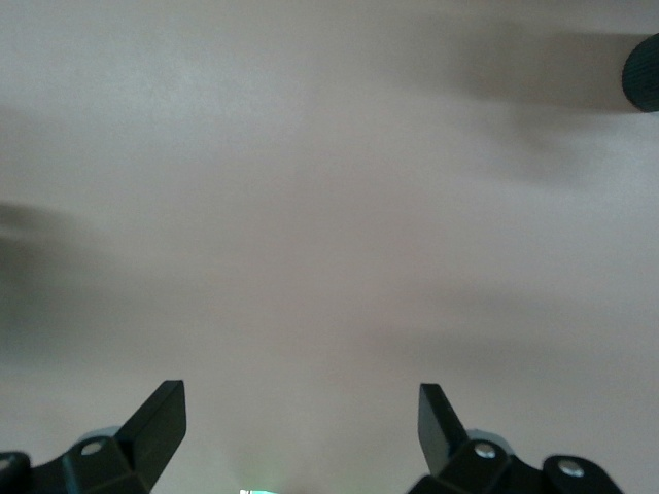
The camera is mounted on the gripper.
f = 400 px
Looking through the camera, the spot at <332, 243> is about 57.0 cm away.
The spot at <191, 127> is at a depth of 54.4 cm.
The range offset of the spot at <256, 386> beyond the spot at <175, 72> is 8.8 cm.
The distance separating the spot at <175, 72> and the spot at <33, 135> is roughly 22.3 cm.
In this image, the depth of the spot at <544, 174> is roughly 54.3 cm.
